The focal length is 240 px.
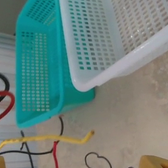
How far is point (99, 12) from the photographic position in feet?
1.640

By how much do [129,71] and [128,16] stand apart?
114mm

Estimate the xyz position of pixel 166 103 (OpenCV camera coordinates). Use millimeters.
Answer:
(130, 30, 377)

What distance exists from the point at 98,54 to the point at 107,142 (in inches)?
7.05

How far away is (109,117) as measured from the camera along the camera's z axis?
0.485m

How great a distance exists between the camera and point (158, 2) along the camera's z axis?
0.402 metres

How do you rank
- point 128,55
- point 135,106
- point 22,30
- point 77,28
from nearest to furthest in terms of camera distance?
point 128,55, point 135,106, point 77,28, point 22,30

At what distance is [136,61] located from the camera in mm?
305

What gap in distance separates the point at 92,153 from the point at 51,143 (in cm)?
19.5

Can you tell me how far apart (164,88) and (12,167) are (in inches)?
22.79

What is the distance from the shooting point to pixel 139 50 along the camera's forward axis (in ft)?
0.965

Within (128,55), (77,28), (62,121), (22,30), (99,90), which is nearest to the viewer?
(128,55)

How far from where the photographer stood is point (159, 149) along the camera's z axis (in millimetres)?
379

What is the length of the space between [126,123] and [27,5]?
0.444 metres

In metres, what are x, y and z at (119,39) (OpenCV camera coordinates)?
(0.070, -0.090, 0.473)

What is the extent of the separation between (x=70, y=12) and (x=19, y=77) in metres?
0.282

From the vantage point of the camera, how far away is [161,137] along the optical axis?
378 millimetres

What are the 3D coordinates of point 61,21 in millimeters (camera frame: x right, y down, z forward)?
(-47, -130, 486)

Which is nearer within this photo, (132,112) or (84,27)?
(132,112)

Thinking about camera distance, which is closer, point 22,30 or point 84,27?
point 84,27

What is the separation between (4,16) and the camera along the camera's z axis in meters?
0.828

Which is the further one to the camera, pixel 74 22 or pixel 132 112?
pixel 74 22

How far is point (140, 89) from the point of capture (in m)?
0.423
